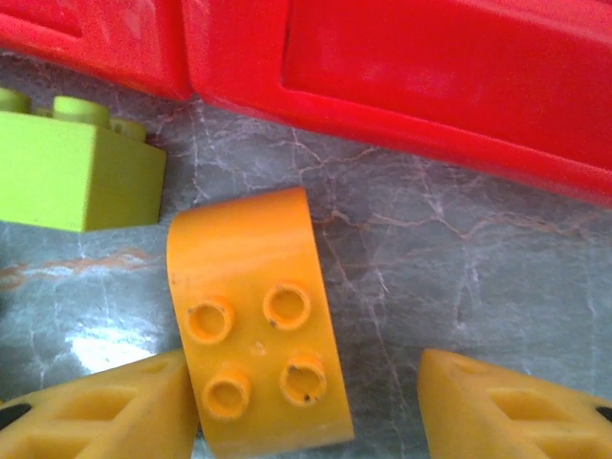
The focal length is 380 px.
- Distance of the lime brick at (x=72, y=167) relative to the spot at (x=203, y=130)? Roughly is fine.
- 36 millimeters
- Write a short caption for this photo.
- Toy bricks near gripper fingers
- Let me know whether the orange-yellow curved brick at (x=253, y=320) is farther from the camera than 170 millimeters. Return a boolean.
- false
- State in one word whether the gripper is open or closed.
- Open
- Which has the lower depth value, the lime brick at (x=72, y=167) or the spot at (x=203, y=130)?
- the lime brick at (x=72, y=167)
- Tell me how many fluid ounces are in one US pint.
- There are 16 US fluid ounces in one US pint.
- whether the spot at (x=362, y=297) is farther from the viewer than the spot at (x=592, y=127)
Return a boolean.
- true
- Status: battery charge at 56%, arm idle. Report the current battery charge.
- The battery charge is 56%.
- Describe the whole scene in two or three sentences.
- An orange brick with a curved end and four round studs lies on a grey, veined surface between two yellow gripper fingers. A lime green brick sits at the left. Large, glossy red plastic runs along the top of the view.
